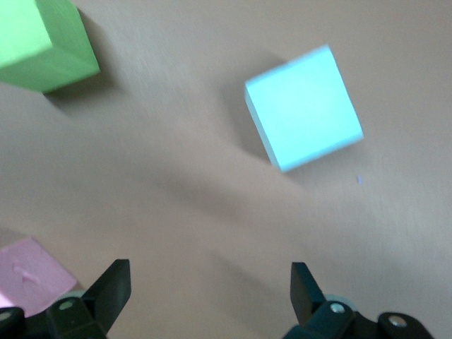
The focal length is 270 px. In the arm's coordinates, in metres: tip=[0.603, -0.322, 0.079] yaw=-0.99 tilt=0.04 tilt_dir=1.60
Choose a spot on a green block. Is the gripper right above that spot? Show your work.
Green block: at (46, 51)
Where the gripper would land: (220, 234)
Offset right in the picture: about -0.113 m
Offset up in the picture: about 0.146 m
Picture right, in the arm's axes = (cos(yaw), sin(yaw)) = (cos(-0.99), sin(-0.99)) = (0.549, -0.836)
Picture up, in the arm's axes = (-sin(yaw), cos(yaw)) = (0.836, 0.549)
Move = offset right * picture right + offset up * picture up = -0.113 * (0.549, -0.836) + 0.146 * (0.836, 0.549) = (0.060, 0.175) m
Target = tip + move = (0.603, -0.322) + (0.060, 0.175) = (0.663, -0.147) m
Distance to move = sqrt(0.060^2 + 0.175^2) = 0.185 m
Lined up (within 0.02 m)? 0.185 >= 0.02, so no
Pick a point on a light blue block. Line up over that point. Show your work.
Light blue block: at (299, 102)
Where the gripper would land: (220, 234)
Offset right in the picture: about 0.057 m
Offset up in the picture: about 0.106 m
Picture right, in the arm's axes = (cos(yaw), sin(yaw)) = (cos(-0.99), sin(-0.99)) = (0.549, -0.836)
Picture up, in the arm's axes = (-sin(yaw), cos(yaw)) = (0.836, 0.549)
Move = offset right * picture right + offset up * picture up = 0.057 * (0.549, -0.836) + 0.106 * (0.836, 0.549) = (0.120, 0.011) m
Target = tip + move = (0.603, -0.322) + (0.120, 0.011) = (0.723, -0.311) m
Distance to move = sqrt(0.120^2 + 0.011^2) = 0.121 m
Lined up before the move (within 0.02 m)? 0.121 >= 0.02, so no
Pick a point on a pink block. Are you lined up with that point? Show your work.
Pink block: at (33, 279)
Where the gripper would land: (220, 234)
Offset right in the picture: about -0.157 m
Offset up in the picture: about -0.028 m
Picture right, in the arm's axes = (cos(yaw), sin(yaw)) = (cos(-0.99), sin(-0.99)) = (0.549, -0.836)
Picture up, in the arm's axes = (-sin(yaw), cos(yaw)) = (0.836, 0.549)
Move = offset right * picture right + offset up * picture up = -0.157 * (0.549, -0.836) + (-0.028) * (0.836, 0.549) = (-0.110, 0.116) m
Target = tip + move = (0.603, -0.322) + (-0.110, 0.116) = (0.493, -0.206) m
Distance to move = sqrt((-0.110)^2 + 0.116^2) = 0.160 m
Lined up (within 0.02 m)? 0.160 >= 0.02, so no
